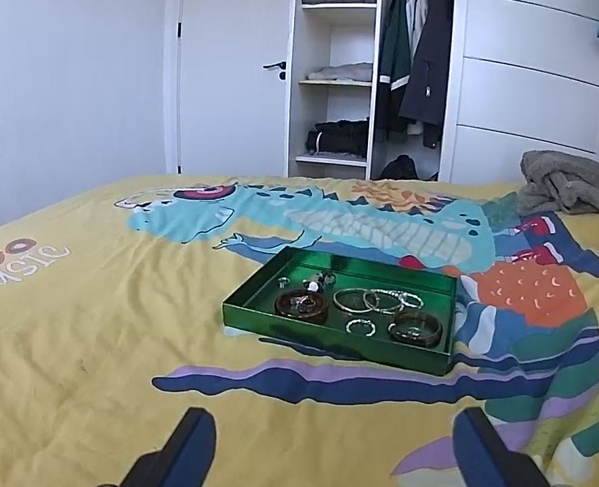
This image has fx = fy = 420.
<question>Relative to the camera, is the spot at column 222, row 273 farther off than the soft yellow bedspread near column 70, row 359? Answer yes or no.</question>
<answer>yes</answer>
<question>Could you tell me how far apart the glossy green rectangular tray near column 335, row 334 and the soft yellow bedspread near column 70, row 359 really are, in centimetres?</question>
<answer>Estimated: 34.8 centimetres.</answer>
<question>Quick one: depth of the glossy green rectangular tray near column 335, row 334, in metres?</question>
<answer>Depth: 0.495 metres.</answer>
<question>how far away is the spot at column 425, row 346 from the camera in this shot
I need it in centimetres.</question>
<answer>Depth: 51.3 centimetres.</answer>
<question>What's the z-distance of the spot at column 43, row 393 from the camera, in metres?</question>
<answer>0.407 metres or so.</answer>
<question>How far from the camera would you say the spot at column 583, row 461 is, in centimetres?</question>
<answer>The camera is 26.9 centimetres from the spot at column 583, row 461.</answer>
